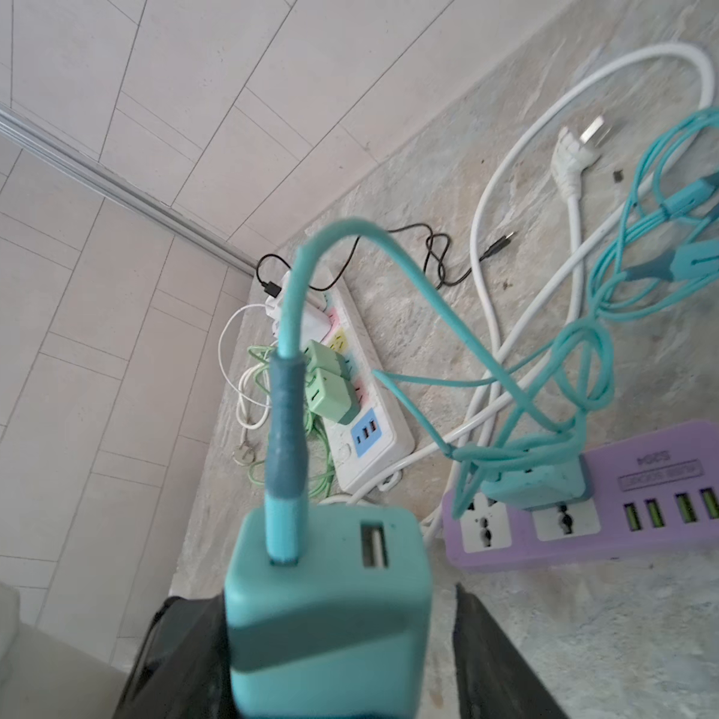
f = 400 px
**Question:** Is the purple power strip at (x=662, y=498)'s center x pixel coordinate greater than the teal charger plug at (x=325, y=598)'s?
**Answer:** yes

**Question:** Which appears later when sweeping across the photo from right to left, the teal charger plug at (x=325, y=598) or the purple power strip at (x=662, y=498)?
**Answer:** the teal charger plug

